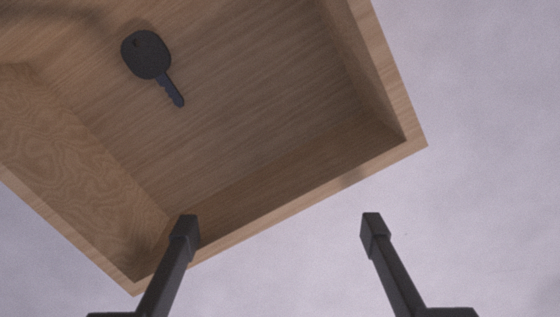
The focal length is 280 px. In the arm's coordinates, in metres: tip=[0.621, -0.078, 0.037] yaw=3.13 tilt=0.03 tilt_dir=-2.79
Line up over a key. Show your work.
Key: pixel (150, 61)
Where the gripper would land: (277, 177)
Error right in the picture: about -0.064 m
Error up in the picture: about 0.071 m
Picture right, in the arm's axes = (cos(yaw), sin(yaw)) = (cos(3.13), sin(3.13)) = (-1.000, 0.012)
Picture up, in the arm's axes = (-sin(yaw), cos(yaw)) = (-0.012, -1.000)
Move = error right * picture right + error up * picture up = -0.064 * (-1.000, 0.012) + 0.071 * (-0.012, -1.000) = (0.063, -0.072) m
New position = tip + move = (0.621, -0.078) + (0.063, -0.072) = (0.684, -0.150) m
Distance to move = sqrt(0.063^2 + (-0.072)^2) = 0.096 m
Lined up before the move (within 0.02 m)? 0.096 >= 0.02, so no
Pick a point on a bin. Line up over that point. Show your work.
Bin: pixel (212, 157)
Where the gripper would land: (277, 177)
Error right in the picture: about -0.039 m
Error up in the picture: about 0.017 m
Picture right, in the arm's axes = (cos(yaw), sin(yaw)) = (cos(3.13), sin(3.13)) = (-1.000, 0.012)
Picture up, in the arm's axes = (-sin(yaw), cos(yaw)) = (-0.012, -1.000)
Move = error right * picture right + error up * picture up = -0.039 * (-1.000, 0.012) + 0.017 * (-0.012, -1.000) = (0.039, -0.017) m
New position = tip + move = (0.621, -0.078) + (0.039, -0.017) = (0.660, -0.095) m
Distance to move = sqrt(0.039^2 + (-0.017)^2) = 0.043 m
Lined up before the move (within 0.02 m)? 0.043 >= 0.02, so no
